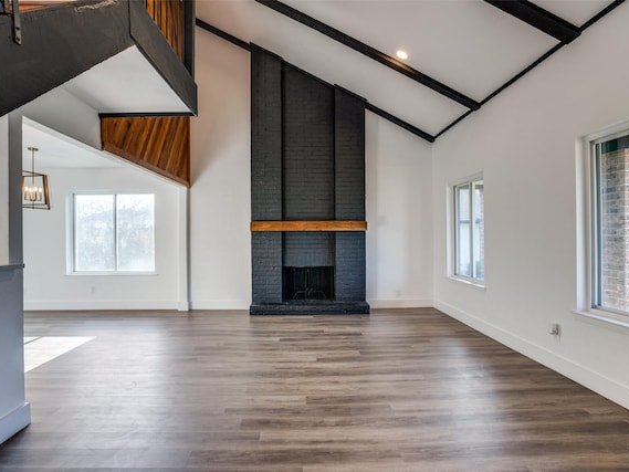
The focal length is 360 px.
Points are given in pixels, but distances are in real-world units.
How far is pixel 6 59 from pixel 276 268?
483cm

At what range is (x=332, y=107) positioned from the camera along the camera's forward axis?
5.93 meters

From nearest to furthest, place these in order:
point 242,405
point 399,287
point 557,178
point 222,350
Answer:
1. point 242,405
2. point 557,178
3. point 222,350
4. point 399,287

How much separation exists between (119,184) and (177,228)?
1239 mm

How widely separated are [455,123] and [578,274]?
9.38ft

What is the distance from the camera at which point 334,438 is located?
85.0 inches

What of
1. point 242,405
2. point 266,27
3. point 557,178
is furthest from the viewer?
point 266,27

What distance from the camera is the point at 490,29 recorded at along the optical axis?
3.34m

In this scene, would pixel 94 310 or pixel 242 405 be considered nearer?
pixel 242 405

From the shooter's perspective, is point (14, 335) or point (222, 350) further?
point (222, 350)

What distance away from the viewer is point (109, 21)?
1.78 m

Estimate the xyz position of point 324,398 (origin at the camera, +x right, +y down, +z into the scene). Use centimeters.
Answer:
(7, 121, 267)

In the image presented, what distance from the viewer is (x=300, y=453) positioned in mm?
2012

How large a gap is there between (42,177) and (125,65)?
9.89 feet

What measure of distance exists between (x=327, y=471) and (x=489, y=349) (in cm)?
263

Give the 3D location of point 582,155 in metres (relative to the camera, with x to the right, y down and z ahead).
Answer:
(2.16, -0.65, 2.95)

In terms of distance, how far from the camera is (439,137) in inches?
227

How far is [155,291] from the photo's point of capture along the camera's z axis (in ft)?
19.7

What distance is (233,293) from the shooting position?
19.6 ft

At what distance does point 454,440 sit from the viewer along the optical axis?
2.15m

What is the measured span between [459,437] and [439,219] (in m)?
4.15

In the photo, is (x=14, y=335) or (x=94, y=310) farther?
(x=94, y=310)

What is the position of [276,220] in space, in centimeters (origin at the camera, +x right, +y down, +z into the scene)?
(-61, -25, 575)
